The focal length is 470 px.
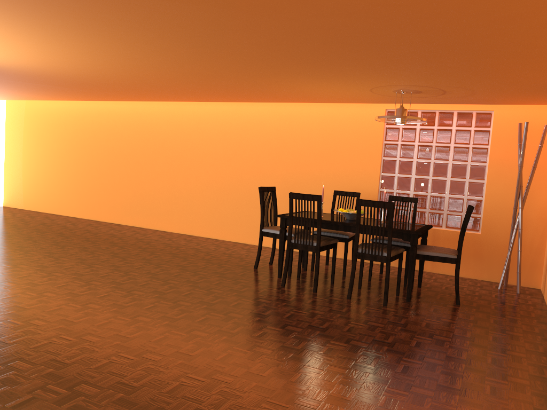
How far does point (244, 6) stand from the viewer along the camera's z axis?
7.04 feet

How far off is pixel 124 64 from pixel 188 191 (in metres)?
2.82

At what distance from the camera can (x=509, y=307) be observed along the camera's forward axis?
3863 mm

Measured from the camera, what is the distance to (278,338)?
2787 mm

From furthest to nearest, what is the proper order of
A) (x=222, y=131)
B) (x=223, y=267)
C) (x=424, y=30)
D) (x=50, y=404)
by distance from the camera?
(x=222, y=131), (x=223, y=267), (x=424, y=30), (x=50, y=404)

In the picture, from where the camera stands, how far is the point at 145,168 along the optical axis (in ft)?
21.9

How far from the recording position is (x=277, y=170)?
579 cm

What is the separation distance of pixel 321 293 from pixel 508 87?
6.95 ft

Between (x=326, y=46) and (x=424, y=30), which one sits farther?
(x=326, y=46)

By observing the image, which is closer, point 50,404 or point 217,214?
point 50,404

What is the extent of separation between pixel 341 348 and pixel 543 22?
6.25ft

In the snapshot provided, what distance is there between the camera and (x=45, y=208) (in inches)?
298

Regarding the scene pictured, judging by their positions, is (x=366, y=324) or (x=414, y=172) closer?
(x=366, y=324)

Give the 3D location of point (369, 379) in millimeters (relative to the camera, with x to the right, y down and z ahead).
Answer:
(469, 855, 2315)

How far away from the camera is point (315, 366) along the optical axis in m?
2.43

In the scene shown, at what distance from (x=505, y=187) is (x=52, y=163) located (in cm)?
643

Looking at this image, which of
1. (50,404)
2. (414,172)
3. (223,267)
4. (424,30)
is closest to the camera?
(50,404)

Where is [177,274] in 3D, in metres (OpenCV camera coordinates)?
(-0.85, 0.61, 4.16)

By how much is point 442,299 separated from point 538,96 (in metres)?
1.81

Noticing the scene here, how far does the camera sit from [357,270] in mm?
4882

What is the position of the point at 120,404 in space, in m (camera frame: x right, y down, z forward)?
(-0.62, 0.81, 1.92)

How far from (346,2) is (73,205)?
20.8 ft

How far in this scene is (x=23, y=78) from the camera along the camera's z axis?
4.84m
